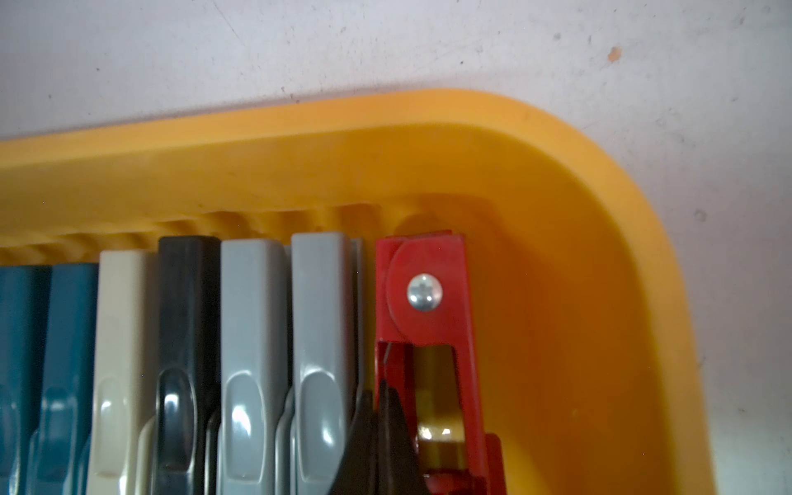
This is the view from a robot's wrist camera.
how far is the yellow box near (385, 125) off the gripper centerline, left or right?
5 millimeters to the left
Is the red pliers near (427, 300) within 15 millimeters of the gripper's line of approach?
No
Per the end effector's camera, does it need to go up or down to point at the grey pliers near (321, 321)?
Up
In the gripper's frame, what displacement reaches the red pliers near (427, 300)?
9 millimeters to the right, 31 millimeters up and 14 millimeters forward
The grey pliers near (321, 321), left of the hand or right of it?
Left
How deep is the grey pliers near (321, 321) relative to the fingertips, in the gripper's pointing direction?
Around 24 millimeters
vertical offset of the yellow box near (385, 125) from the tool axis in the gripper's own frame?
82 millimeters up
